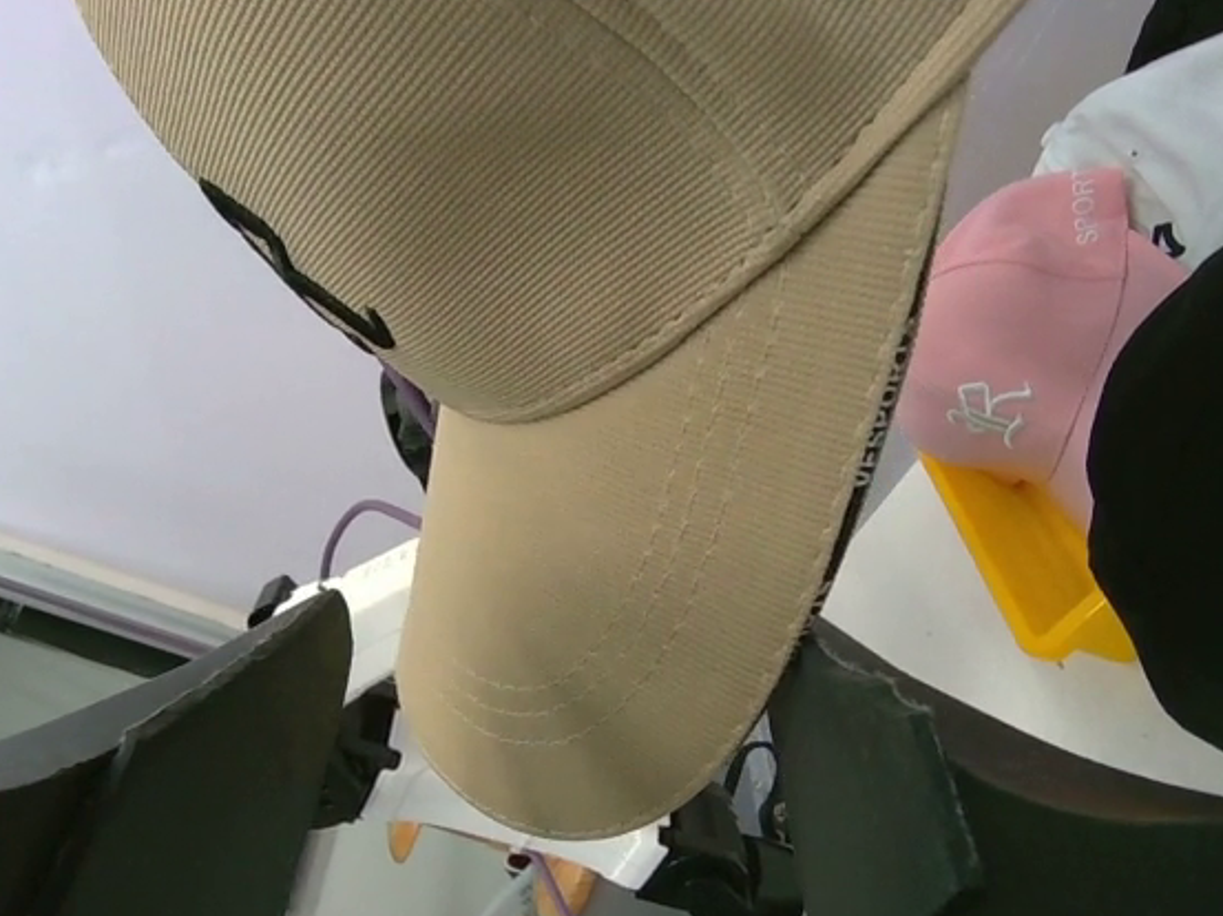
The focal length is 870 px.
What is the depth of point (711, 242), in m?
0.10
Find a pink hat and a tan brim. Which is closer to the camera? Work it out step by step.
Pink hat: pixel (1044, 282), depth ≈ 45.9 cm
Tan brim: pixel (622, 552), depth ≈ 12.9 cm
Depths: 12.9 < 45.9
Answer: tan brim
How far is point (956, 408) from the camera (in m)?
0.50
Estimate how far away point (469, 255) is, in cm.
10.9
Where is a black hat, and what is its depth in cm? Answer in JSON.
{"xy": [1193, 545], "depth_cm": 21.3}
